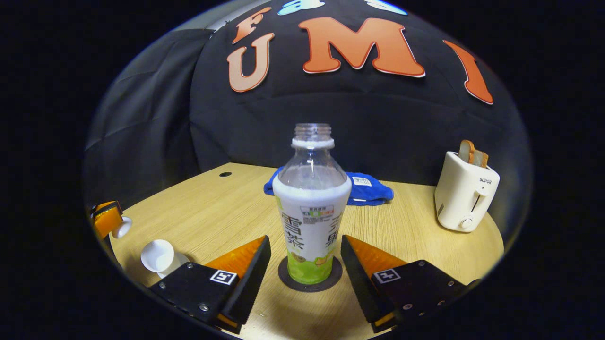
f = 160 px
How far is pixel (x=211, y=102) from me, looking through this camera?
56.7 centimetres from the camera.
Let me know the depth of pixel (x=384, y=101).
The camera is 41.9 centimetres from pixel (x=384, y=101).
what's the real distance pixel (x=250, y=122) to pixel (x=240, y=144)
Close to 12.9 centimetres.
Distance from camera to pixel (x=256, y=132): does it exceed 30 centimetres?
Yes
